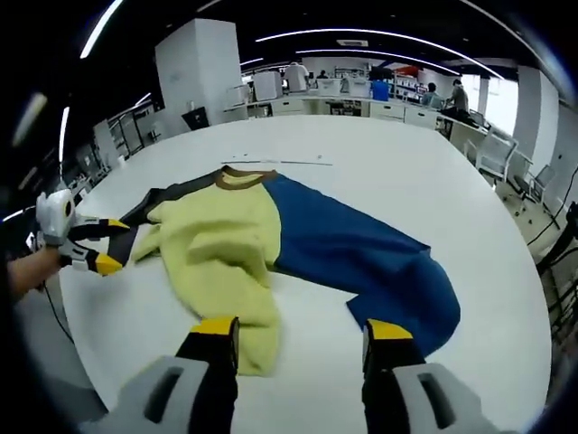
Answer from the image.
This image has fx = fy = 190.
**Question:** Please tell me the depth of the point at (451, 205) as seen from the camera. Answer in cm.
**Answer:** 26.0 cm

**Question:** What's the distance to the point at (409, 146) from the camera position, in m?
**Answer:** 0.472 m

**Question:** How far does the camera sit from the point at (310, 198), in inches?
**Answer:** 11.5 in

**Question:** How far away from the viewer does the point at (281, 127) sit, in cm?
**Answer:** 68.5 cm

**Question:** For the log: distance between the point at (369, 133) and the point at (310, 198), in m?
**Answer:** 0.449 m

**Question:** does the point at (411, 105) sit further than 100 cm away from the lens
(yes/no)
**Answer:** yes

